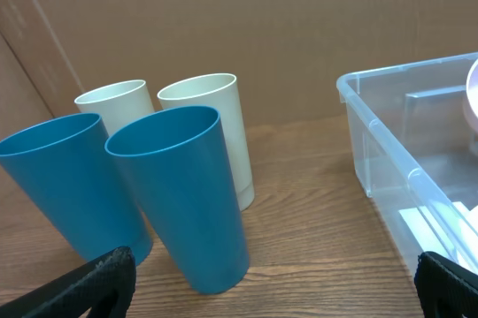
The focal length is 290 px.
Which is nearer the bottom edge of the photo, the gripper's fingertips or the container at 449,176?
the gripper's fingertips
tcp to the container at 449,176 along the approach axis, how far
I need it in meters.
0.251 metres
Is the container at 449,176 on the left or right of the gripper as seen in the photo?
right
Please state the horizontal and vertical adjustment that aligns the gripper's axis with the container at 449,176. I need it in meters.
0.221 metres to the right, 0.108 metres down
